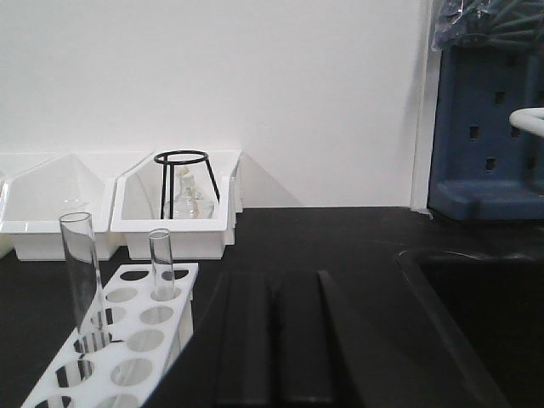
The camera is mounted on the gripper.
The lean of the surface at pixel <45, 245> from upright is 13 degrees.
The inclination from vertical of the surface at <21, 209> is 9 degrees.
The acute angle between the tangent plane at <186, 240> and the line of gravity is 12 degrees.
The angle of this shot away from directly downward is 70 degrees.
